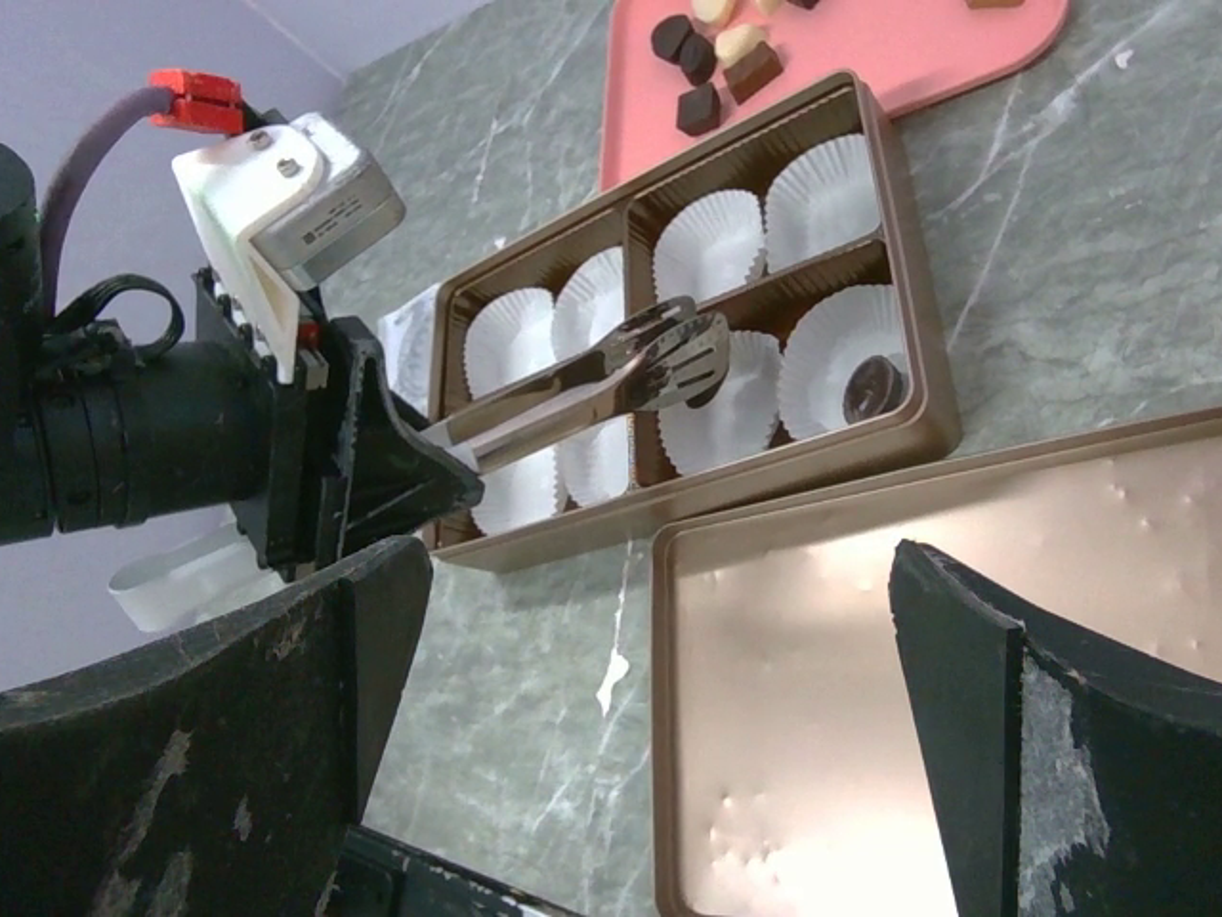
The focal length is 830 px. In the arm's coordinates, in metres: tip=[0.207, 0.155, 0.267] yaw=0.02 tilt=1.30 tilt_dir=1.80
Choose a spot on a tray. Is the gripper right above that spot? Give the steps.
Tray: pixel (1211, 511)
Where the gripper would land: (1037, 677)
Offset right in the picture ≈ 0.074 m
Offset up in the picture ≈ 0.060 m
Picture right, in the arm's axes = (cos(yaw), sin(yaw)) = (cos(0.02), sin(0.02)) = (1.000, 0.020)
Picture up, in the arm's axes = (-sin(yaw), cos(yaw)) = (-0.020, 1.000)
Move = offset right · picture right + offset up · picture up = 0.074 · (1.000, 0.020) + 0.060 · (-0.020, 1.000) = (0.073, 0.061) m
New position = tip + move = (0.207, 0.155) + (0.073, 0.061) = (0.280, 0.216) m
Distance to move = √(0.073² + 0.061²) = 0.095 m
Lined up (within 0.02 m)? 0.095 ≥ 0.02, so no
